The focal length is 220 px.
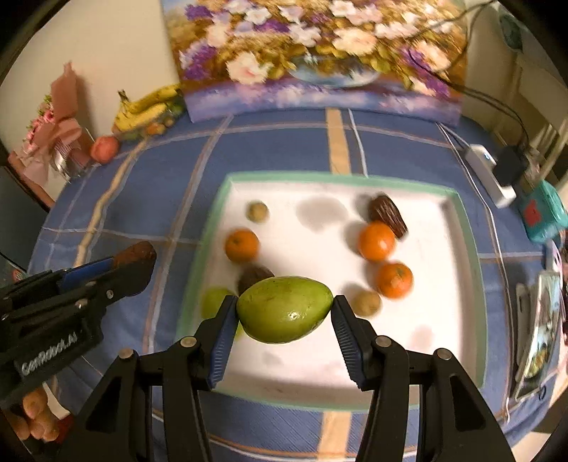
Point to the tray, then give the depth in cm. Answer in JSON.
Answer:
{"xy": [465, 227], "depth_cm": 18.4}

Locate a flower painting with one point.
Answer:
(312,53)

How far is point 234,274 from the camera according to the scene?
0.219 meters

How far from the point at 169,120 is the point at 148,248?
16.56 inches

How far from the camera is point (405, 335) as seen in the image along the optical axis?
167 mm

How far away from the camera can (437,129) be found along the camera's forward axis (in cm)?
30.2

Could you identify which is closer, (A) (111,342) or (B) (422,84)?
(A) (111,342)

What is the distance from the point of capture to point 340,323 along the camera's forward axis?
0.322 ft

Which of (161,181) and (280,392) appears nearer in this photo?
(280,392)

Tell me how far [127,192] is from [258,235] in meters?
0.283

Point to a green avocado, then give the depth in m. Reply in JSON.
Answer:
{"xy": [285, 308], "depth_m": 0.101}

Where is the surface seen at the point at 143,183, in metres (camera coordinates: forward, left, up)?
(0.318, 0.246, 0.107)

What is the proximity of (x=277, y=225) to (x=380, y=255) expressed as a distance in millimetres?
114

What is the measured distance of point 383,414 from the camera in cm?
4.2

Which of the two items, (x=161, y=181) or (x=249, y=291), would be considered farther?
(x=161, y=181)

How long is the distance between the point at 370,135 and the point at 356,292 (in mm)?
251

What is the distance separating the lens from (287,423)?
0.145 meters

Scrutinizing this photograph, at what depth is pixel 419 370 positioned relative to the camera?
6.0cm

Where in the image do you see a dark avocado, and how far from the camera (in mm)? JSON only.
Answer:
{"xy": [386, 215], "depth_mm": 202}

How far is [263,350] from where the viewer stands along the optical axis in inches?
7.13

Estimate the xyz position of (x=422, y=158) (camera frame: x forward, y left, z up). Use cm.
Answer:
(26.4, -21.2, 13.0)

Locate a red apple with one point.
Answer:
[105,148]
